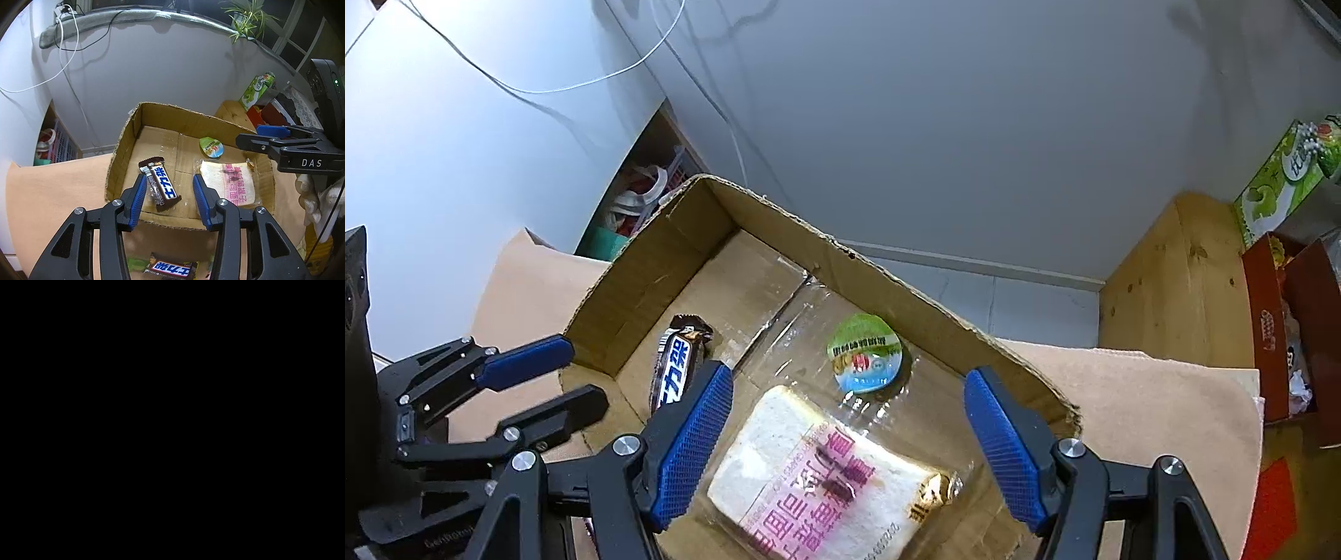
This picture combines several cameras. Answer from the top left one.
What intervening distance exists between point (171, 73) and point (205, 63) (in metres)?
0.166

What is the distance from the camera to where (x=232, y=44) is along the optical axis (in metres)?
0.420

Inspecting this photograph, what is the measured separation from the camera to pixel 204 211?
73 mm

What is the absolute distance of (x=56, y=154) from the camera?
0.475 m

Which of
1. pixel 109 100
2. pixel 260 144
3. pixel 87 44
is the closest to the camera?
pixel 260 144

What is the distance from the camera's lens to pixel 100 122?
664 millimetres

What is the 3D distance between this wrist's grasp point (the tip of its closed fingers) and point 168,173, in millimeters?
82

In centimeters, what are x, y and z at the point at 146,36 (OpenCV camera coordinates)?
(-8.3, -37.5, 34.7)

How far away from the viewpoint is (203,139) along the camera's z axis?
0.811 ft

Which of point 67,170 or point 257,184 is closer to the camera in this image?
point 67,170

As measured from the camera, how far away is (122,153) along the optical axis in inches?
7.21

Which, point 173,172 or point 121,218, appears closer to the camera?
point 121,218

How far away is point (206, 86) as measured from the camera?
642 mm

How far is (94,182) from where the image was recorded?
0.602 feet

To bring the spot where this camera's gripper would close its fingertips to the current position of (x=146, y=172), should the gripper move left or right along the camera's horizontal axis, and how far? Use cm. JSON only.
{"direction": "left", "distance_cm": 3.4}

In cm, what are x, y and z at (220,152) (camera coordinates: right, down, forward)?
(9.5, 1.9, 23.8)

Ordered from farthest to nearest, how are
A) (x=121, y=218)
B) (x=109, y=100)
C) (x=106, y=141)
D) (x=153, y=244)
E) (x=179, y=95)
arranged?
(x=106, y=141) > (x=179, y=95) > (x=109, y=100) > (x=153, y=244) > (x=121, y=218)

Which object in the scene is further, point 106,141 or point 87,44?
point 106,141

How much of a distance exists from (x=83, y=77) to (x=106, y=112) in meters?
0.238

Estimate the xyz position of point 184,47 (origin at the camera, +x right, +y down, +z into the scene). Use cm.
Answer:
(5.7, -37.5, 42.3)

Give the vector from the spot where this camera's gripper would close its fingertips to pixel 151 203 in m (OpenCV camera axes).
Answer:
(-0.028, 0.055, 0.051)

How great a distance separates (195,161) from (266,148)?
0.459ft

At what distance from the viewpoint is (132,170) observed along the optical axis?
0.203 meters

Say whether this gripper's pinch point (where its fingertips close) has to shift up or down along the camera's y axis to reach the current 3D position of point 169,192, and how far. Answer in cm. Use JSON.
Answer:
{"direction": "down", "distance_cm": 3.4}

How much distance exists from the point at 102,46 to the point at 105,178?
0.439m

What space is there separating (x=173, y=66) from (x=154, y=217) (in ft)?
1.779

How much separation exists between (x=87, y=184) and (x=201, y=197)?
186 mm
